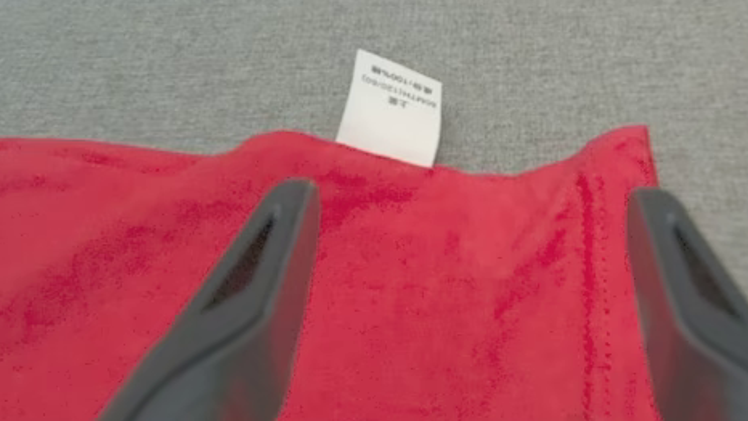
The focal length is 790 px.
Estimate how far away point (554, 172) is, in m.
0.201
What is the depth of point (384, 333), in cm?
17.4
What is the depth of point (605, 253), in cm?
17.7
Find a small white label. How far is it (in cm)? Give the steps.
Pixel: (392, 105)
Endpoints: (347, 96), (440, 120)
Apparent size = sqrt((440 - 347)**2 + (120 - 96)**2) = 96 px
Actual size ~ 2.5 cm
Distance from the camera = focal length * actual size / apparent size = 790 * 2.5 / 96 = 20.6 cm
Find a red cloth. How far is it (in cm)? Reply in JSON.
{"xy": [451, 399], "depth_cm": 16.4}
